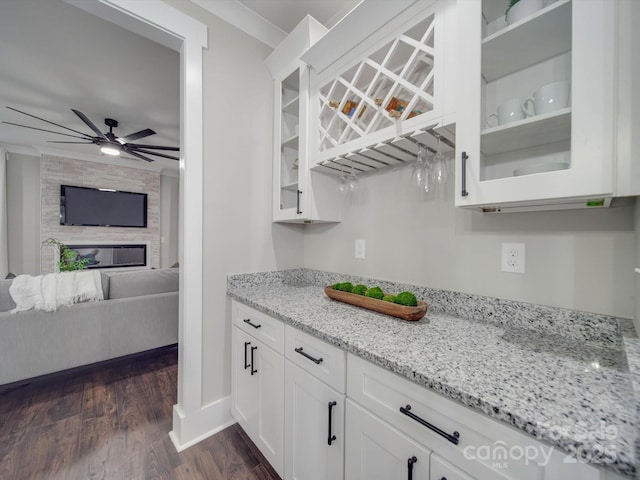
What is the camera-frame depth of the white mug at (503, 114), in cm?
88.3
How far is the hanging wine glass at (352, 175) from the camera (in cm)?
144.1
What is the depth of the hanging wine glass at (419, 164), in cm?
114.6
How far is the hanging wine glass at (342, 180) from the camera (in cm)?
147.0
